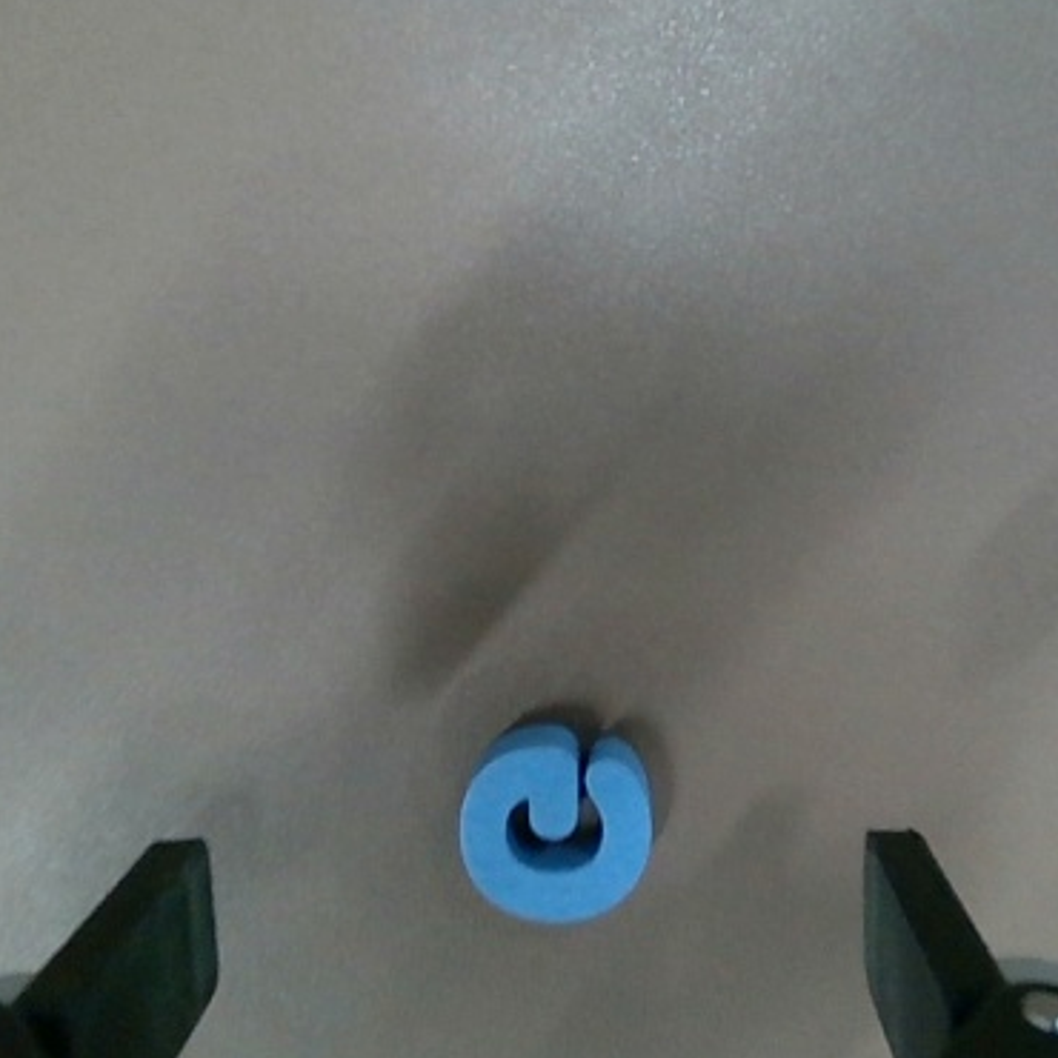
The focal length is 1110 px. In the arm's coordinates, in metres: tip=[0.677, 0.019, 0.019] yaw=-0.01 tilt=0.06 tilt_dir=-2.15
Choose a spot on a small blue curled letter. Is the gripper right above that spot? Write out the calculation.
Small blue curled letter: pixel (553, 822)
Going straight down, the gripper lands at: (550, 796)
Gap right in the picture ≈ 0.000 m
Gap up in the picture ≈ -0.005 m
Picture right, in the arm's axes = (cos(yaw), sin(yaw)) = (cos(-0.01), sin(-0.01)) = (1.000, -0.010)
Picture up, in the arm's axes = (-sin(yaw), cos(yaw)) = (0.010, 1.000)
Move = gap right × picture right + gap up × picture up = 0.000 × (1.000, -0.010) + (-0.005) × (0.010, 1.000) = (0.000, -0.005) m
New position = tip + move = (0.677, 0.019) + (0.000, -0.005) = (0.677, 0.014) m
Length of the move = √(0.000² + (-0.005)²) = 0.005 m
Lined up (within 0.02 m)? 0.005 < 0.02, so yes
